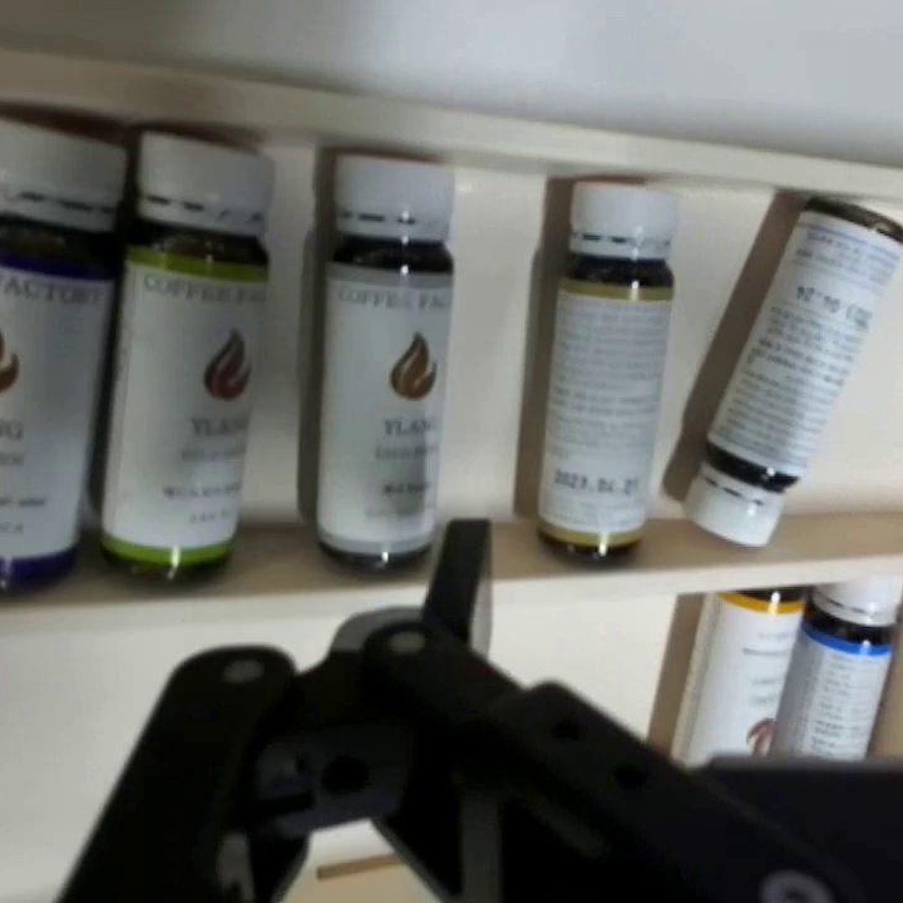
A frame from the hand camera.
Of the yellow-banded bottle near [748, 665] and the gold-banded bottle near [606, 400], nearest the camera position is the gold-banded bottle.
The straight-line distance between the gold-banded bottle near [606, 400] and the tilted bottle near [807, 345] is five centimetres.
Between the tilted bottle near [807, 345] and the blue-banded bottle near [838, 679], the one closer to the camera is the tilted bottle.
